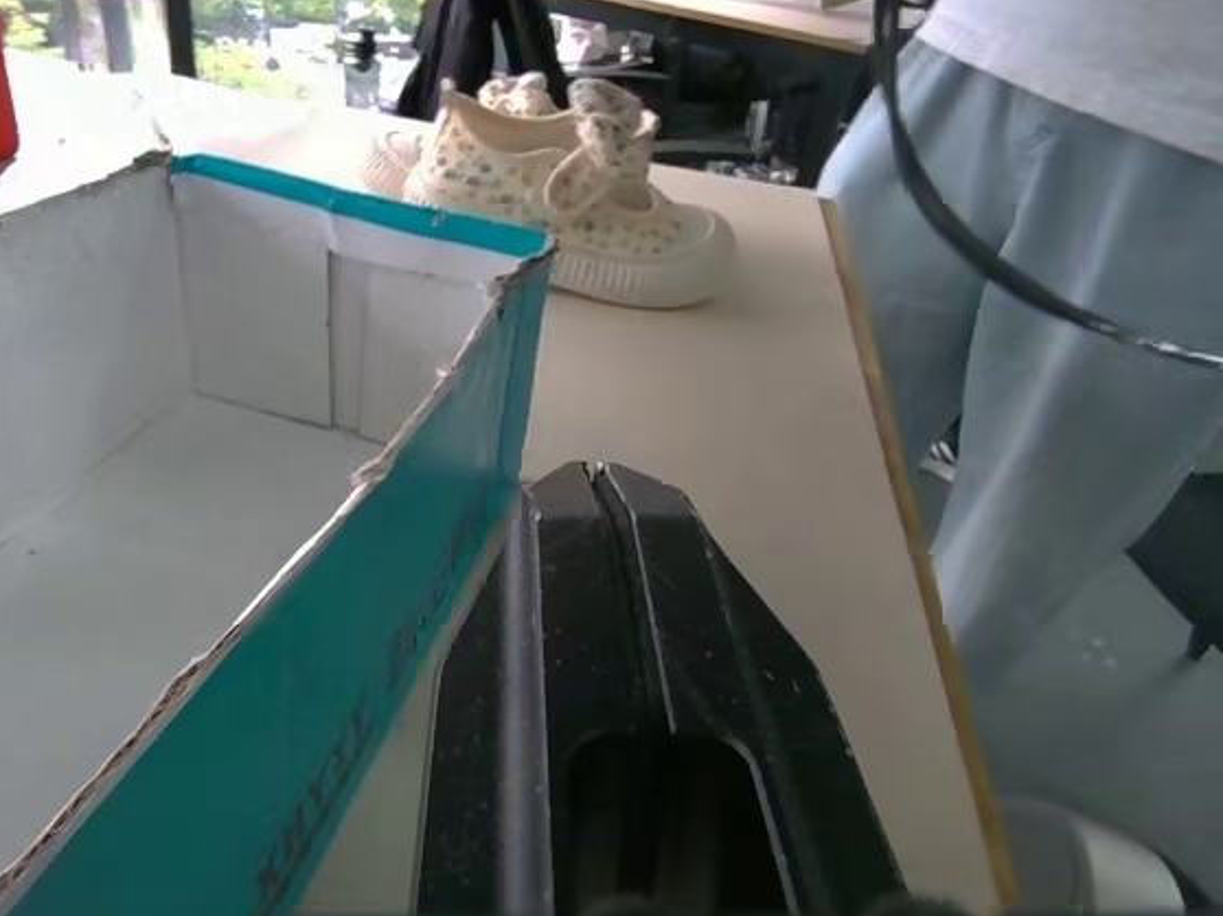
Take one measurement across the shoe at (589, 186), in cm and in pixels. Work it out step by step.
Physical size ≈ 16.6 cm
Edge pixels: (441, 103), (729, 266)
Size in the image = √((729 - 441)² + (266 - 103)²) = 331 px
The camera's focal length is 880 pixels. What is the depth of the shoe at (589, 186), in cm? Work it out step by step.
Distance = focal length · physical size / size in the image = 880 · 16.6 / 331 = 44.1 cm
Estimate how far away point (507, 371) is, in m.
0.218
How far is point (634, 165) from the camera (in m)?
0.424
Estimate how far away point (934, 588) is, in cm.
27.0
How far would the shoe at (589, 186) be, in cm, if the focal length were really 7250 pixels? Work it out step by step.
Distance = focal length · physical size / size in the image = 7250 · 16.6 / 331 = 363.6 cm
